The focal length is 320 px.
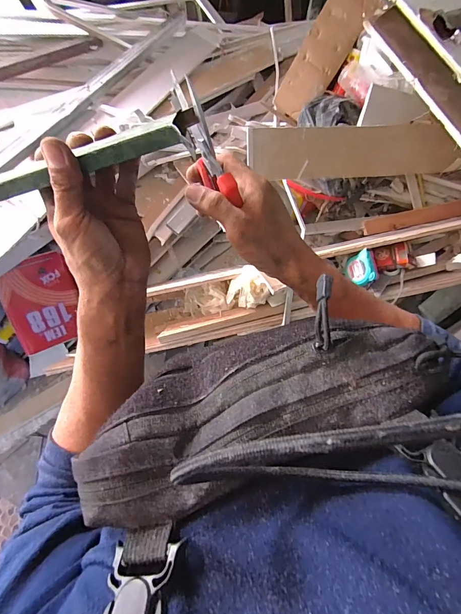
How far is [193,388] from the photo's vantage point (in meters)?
0.22

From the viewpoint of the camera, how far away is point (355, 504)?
0.19 m

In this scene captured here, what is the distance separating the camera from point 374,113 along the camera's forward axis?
2.143 feet

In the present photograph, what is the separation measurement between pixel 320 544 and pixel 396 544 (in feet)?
0.12

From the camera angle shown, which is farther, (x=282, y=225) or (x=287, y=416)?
(x=282, y=225)

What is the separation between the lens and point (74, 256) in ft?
0.86

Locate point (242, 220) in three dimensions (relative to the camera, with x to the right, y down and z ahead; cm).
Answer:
(1.0, -7.5, 27.3)

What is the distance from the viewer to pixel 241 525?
18.4 centimetres

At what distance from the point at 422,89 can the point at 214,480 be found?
0.74 metres

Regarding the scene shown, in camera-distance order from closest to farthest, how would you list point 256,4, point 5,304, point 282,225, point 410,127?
point 282,225, point 410,127, point 5,304, point 256,4

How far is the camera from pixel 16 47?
0.84 m

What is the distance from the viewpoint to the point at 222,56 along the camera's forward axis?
97.7 cm

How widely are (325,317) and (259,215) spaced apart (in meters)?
0.12

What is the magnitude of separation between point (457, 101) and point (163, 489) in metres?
0.76

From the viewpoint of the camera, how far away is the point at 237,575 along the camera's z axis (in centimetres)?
16.5

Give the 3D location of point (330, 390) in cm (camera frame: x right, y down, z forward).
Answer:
(6.4, 5.3, 20.6)

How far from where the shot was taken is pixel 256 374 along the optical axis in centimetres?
21.1

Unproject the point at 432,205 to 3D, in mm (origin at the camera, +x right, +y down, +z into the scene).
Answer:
(530, -267, 815)

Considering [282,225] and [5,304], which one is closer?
[282,225]

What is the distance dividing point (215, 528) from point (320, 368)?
0.11 m

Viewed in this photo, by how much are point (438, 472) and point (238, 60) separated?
118.3cm

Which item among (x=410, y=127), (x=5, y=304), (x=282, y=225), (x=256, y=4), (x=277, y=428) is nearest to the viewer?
(x=277, y=428)

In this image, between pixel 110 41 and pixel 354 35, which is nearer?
pixel 354 35
